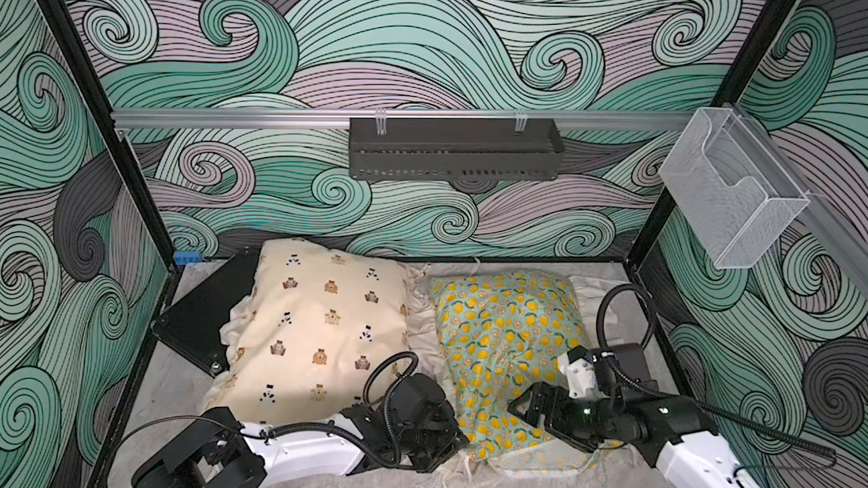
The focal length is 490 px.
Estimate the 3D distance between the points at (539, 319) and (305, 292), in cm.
47.3
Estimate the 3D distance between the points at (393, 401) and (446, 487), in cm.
28.5
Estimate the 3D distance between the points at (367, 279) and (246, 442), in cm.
58.0
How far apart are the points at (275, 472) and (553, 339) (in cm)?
67.0
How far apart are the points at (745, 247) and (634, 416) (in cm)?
43.9
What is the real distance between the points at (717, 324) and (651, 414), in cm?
57.6
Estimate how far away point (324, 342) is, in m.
0.932
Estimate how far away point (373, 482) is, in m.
0.878
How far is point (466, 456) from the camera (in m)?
0.800
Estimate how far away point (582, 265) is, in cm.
124.4
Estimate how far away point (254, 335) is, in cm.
92.3
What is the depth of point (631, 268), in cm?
126.9
